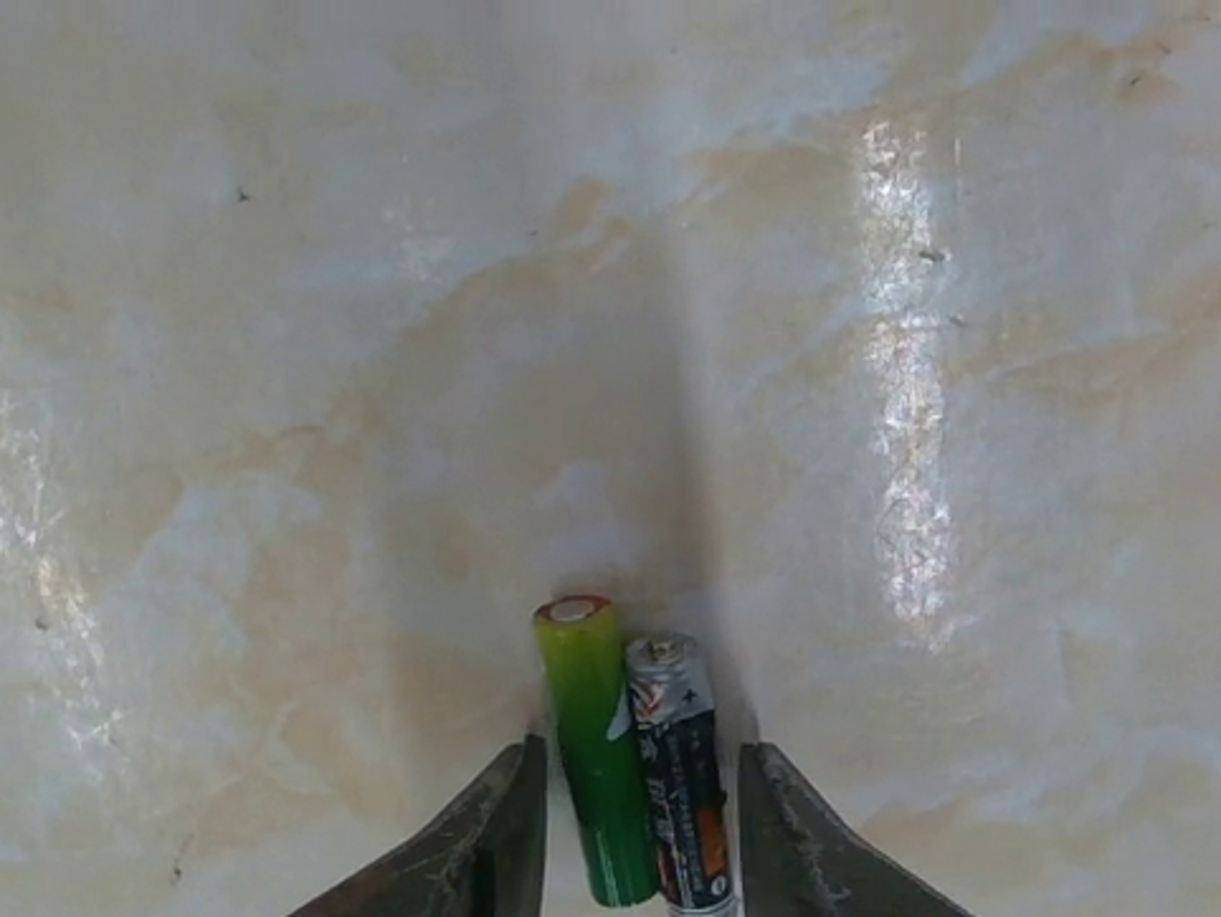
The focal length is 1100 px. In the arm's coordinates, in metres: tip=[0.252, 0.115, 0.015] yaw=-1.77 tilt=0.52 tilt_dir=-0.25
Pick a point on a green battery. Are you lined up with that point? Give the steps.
Green battery: at (576, 621)
Where the gripper would land: (640, 766)
Gap right in the picture ≈ -0.008 m
Gap up in the picture ≈ 0.022 m
Picture right, in the arm's axes = (cos(yaw), sin(yaw)) = (cos(-1.77), sin(-1.77)) = (-0.198, -0.980)
Picture up, in the arm's axes = (-sin(yaw), cos(yaw)) = (0.980, -0.198)
Move = gap right * picture right + gap up * picture up = -0.008 * (-0.198, -0.980) + 0.022 * (0.980, -0.198) = (0.023, 0.003) m
New position = tip + move = (0.252, 0.115) + (0.023, 0.003) = (0.275, 0.118) m
Length of the move = sqrt(0.023^2 + 0.003^2) = 0.023 m
Lined up (within 0.02 m)? 0.023 >= 0.02, so no
